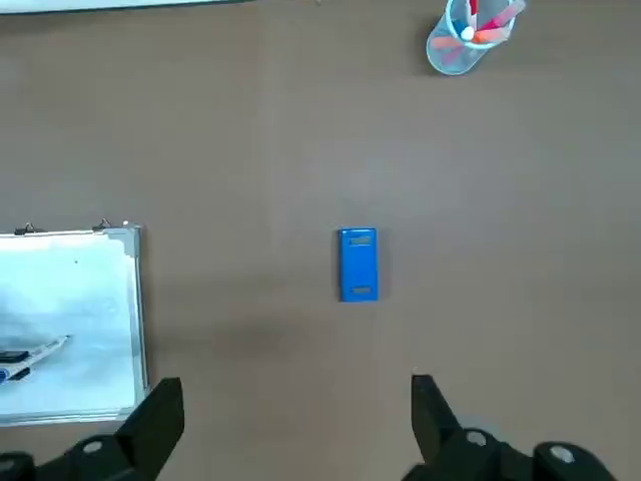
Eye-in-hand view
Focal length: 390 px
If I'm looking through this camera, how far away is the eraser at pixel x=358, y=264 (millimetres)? approx. 568 millimetres
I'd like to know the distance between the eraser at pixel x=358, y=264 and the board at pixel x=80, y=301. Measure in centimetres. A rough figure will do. approx. 43 centimetres
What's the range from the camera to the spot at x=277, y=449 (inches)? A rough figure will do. approx. 24 inches
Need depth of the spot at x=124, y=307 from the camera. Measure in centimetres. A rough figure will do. approx. 59 centimetres
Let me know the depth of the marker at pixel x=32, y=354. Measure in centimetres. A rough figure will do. approx. 57 centimetres
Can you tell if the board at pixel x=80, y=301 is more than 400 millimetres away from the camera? yes
